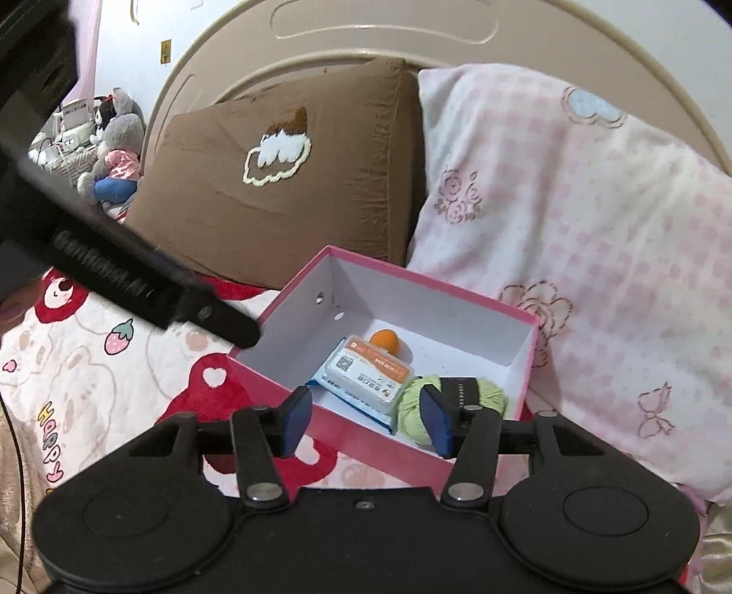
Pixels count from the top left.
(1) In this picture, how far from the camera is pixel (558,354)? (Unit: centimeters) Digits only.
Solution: 36.8
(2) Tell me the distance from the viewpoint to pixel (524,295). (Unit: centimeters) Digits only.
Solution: 38.0
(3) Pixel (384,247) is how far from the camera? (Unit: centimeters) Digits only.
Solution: 46.4
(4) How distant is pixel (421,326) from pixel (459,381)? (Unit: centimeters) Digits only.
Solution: 13.4
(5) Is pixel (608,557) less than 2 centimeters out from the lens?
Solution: No
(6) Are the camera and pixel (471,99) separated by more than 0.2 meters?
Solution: Yes
